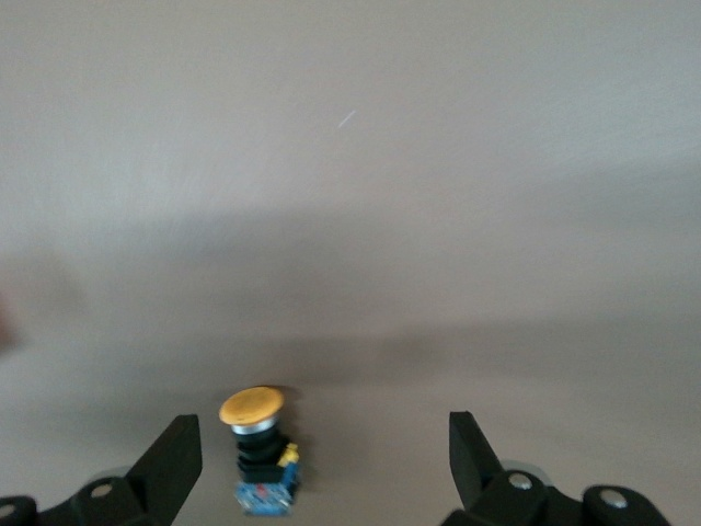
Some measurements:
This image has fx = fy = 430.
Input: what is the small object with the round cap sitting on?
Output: a plain grey surface
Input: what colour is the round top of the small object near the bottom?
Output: yellow-orange
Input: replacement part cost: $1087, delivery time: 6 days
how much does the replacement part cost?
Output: $1087
Input: Please compute the straight-line distance between the button at 260,449 and the surface at 229,109. (in centimetres) Round it.
Output: approximately 21 cm
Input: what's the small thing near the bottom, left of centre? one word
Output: button
Input: The button at 260,449 is less than 40 cm from camera, true? Return a boolean.
Output: true
